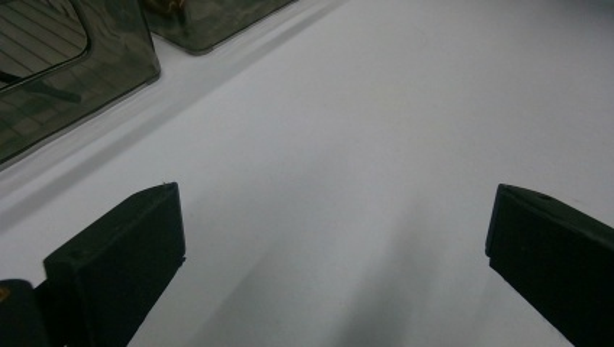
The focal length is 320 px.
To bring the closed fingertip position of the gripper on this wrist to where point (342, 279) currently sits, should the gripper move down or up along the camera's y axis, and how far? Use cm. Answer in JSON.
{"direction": "down", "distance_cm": 3.5}

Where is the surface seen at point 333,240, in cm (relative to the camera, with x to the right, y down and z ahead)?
(1.1, 2.9, 13.5)

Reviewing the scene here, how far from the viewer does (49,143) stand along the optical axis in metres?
0.15

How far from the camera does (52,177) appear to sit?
142 millimetres

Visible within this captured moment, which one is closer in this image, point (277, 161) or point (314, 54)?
point (277, 161)

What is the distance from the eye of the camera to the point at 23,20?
210 millimetres

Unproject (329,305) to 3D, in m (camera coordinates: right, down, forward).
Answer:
(0.008, 0.050, 0.118)

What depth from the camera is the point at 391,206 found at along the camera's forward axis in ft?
0.48

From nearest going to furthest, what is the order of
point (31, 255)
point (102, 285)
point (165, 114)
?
point (102, 285)
point (31, 255)
point (165, 114)

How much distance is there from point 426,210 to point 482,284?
38mm

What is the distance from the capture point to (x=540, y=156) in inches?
6.89

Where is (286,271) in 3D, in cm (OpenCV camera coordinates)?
(-0.8, 3.9, 12.5)

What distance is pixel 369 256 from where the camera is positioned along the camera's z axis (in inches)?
5.18

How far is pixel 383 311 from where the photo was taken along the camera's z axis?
11.9 centimetres

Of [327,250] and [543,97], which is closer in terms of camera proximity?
[327,250]

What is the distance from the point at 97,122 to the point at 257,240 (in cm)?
11.0

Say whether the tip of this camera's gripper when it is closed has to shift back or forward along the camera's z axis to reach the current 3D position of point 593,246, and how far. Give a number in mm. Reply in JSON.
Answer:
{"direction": "back", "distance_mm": 53}

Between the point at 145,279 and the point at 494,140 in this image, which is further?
the point at 494,140

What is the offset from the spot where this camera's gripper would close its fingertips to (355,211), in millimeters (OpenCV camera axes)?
(13, 10, 31)

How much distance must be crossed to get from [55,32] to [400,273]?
0.25 m

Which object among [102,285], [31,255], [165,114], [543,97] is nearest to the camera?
[102,285]

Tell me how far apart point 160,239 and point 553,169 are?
195 mm

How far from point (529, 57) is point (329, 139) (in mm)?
186

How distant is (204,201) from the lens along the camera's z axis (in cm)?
14.1

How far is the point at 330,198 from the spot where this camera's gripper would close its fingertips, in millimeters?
34

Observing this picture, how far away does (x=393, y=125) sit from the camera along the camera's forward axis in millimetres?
181

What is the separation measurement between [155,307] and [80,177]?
2.94 inches
